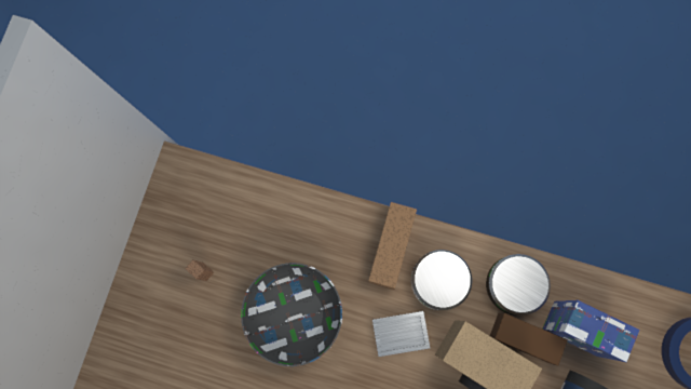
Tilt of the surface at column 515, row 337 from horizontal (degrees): 0
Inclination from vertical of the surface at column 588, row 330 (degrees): 90
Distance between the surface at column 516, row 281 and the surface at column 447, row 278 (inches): 3.8
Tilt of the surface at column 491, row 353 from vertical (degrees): 90
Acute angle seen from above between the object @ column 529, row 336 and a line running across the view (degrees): 23
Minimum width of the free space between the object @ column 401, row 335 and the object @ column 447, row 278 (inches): 0.3
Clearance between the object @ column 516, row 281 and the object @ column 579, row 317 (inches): 0.7
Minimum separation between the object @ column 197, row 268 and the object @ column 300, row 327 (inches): 2.6
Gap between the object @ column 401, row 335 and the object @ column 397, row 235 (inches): 1.5
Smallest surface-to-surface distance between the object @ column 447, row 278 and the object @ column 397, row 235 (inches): 0.7
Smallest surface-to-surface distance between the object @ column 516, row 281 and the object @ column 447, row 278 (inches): 0.9
